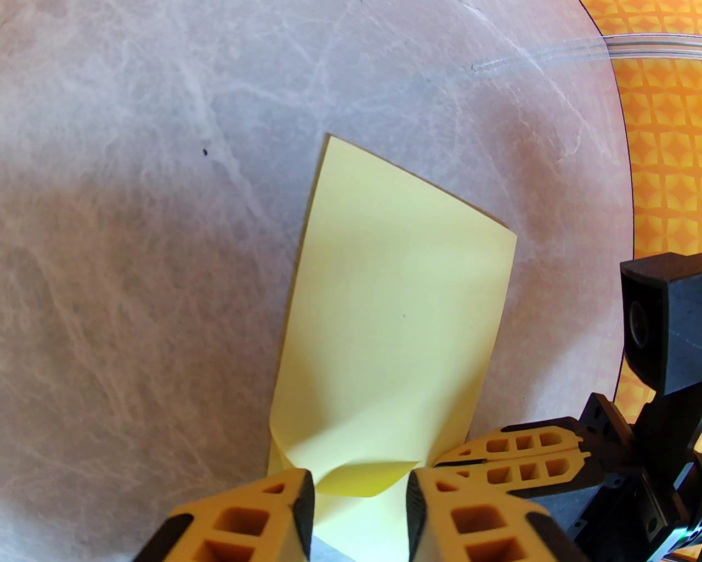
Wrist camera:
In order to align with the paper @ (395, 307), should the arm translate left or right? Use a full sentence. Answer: Compared with the jaws, the paper @ (395, 307) is off to the right.
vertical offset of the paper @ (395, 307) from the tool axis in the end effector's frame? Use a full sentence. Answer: The up/down move of the end effector in its own frame that lines it up with the paper @ (395, 307) is 27 mm up.
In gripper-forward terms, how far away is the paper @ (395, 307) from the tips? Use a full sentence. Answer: Depth-wise, along the approach, the paper @ (395, 307) lies in front of the fingers by 38 mm.
